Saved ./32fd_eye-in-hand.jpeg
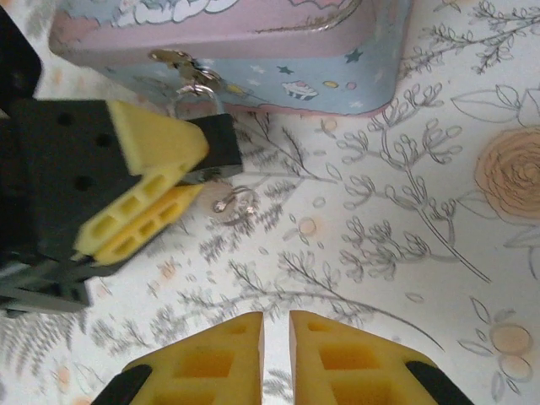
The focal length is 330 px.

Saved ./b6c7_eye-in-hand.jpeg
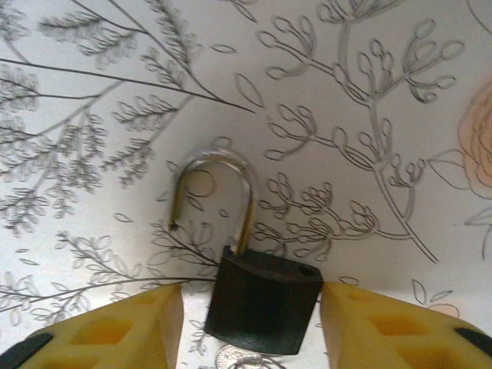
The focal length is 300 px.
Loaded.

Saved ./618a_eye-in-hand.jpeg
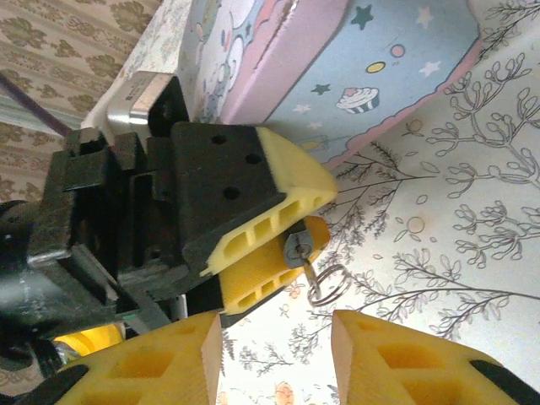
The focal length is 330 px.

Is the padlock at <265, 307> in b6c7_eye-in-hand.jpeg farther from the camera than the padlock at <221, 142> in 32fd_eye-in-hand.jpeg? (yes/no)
no
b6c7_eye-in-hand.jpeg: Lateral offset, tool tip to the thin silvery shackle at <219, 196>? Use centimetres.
left by 1.0 cm
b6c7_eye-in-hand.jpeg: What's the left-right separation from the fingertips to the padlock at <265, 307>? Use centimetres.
right by 0.4 cm
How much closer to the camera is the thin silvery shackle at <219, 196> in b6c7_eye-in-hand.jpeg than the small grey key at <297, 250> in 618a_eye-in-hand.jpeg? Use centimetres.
4.7 cm
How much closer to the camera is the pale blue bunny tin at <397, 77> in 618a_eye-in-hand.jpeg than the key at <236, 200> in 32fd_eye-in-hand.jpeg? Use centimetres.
7.5 cm
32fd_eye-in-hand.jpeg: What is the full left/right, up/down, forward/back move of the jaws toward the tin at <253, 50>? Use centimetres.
left by 0.8 cm, up by 7.1 cm and forward by 6.6 cm
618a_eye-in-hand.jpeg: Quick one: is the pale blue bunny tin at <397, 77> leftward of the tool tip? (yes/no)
no
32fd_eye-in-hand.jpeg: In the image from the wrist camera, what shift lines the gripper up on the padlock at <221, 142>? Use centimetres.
left by 2.3 cm and up by 3.5 cm
